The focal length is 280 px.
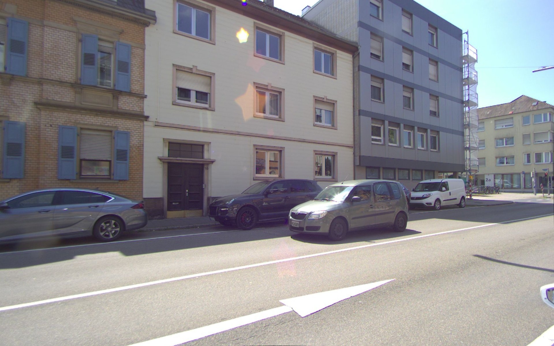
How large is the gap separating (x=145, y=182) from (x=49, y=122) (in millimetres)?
3679

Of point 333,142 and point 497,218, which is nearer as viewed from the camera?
point 497,218

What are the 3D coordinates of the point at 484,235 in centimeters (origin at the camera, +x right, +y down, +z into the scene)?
(557, 157, 771)

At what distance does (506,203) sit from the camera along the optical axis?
18.8 meters

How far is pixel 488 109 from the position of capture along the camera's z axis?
5195 cm

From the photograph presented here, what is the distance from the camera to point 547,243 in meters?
6.84

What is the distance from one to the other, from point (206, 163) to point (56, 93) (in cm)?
589

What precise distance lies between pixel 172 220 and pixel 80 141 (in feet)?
14.3

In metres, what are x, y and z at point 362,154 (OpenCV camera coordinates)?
(5.29, -1.24, 18.01)

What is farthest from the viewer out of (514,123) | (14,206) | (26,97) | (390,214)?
(514,123)

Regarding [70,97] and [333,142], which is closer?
[70,97]

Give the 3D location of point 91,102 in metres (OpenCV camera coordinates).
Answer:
(-6.95, -2.58, 10.54)

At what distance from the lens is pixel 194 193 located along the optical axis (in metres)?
12.9

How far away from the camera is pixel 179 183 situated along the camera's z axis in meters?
12.5

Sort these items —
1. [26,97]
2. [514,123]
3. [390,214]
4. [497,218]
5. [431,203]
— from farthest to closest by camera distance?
[514,123]
[431,203]
[497,218]
[26,97]
[390,214]

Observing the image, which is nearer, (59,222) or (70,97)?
(59,222)

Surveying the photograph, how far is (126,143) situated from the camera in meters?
11.1

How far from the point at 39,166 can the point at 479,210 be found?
62.8 feet

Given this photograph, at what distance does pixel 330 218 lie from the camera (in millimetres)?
7495

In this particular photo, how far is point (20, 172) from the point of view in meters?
9.47

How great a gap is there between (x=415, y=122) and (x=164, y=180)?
18.5 meters

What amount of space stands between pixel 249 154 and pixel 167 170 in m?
3.91

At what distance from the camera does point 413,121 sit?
21.3 metres
